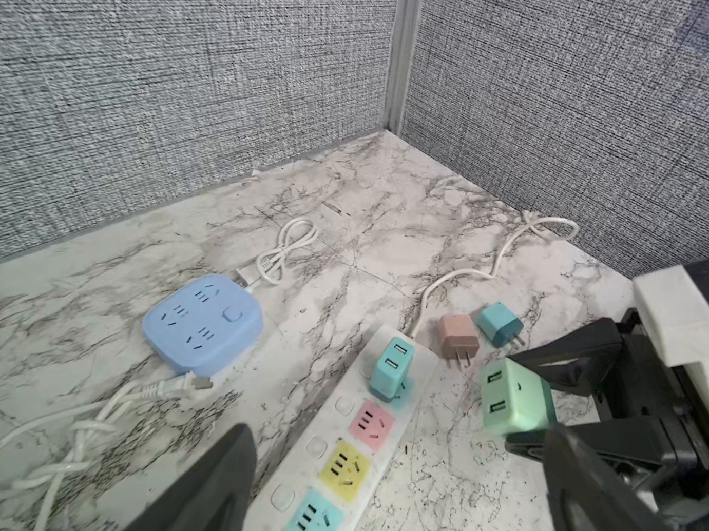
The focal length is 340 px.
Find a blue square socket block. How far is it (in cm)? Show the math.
Pixel: (202, 326)
Endpoints: (181, 288), (230, 363)
Size in the image = sqrt((230 - 181)^2 + (363 - 288)^2) = 90 px
True size ≈ 9.6 cm
Distance from the camera = focal length * true size / size in the image = 340 * 9.6 / 90 = 36.3 cm
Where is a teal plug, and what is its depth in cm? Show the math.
Pixel: (516, 395)
Endpoints: (481, 399), (550, 390)
Size in the image = sqrt((550 - 481)^2 + (399 - 390)^2) = 70 px
True size ≈ 4.5 cm
Distance from the camera = focal length * true size / size in the image = 340 * 4.5 / 70 = 21.9 cm
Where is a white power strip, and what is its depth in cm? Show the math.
Pixel: (311, 504)
Endpoints: (306, 428), (381, 479)
Size in the image = sqrt((381 - 306)^2 + (479 - 428)^2) = 91 px
True size ≈ 7.5 cm
Distance from the camera = focal length * true size / size in the image = 340 * 7.5 / 91 = 28.0 cm
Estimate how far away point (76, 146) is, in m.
0.432
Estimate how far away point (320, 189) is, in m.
0.596
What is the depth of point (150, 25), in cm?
42.9
